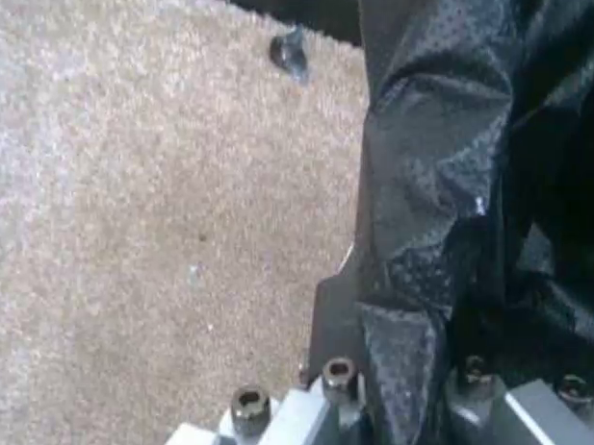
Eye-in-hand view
### distance the spot at (211, 234) and the spot at (271, 159)
1) 4cm 2) 8cm 3) 35cm 4) 17cm
2

### Let me know whether the spot at (293, 217) is farther from the camera than 30cm.
1) No 2) Yes
2

### Estimate the distance between the camera and the spot at (275, 269).
1) 80cm 2) 12cm 3) 42cm 4) 22cm
3

### Can you tell me whether the spot at (271, 159) or the spot at (47, 264) is closer to the camera?
1) the spot at (47, 264) 2) the spot at (271, 159)
1

### how far away is the spot at (49, 47) from the spot at (254, 114)
1) 34cm 2) 18cm
2

